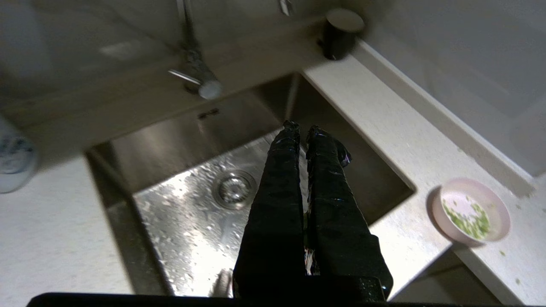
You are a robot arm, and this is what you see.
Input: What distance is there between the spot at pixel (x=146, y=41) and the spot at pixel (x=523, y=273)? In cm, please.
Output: about 79.7 centimeters
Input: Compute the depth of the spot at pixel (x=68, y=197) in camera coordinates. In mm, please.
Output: about 460 millimeters
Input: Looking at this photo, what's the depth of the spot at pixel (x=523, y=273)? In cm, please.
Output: about 47.1 centimeters
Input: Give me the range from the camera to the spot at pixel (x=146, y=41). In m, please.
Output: about 0.536 meters
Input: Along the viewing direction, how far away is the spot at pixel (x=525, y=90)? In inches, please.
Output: about 18.5 inches
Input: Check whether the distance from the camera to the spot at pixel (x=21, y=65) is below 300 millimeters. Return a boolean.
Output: false
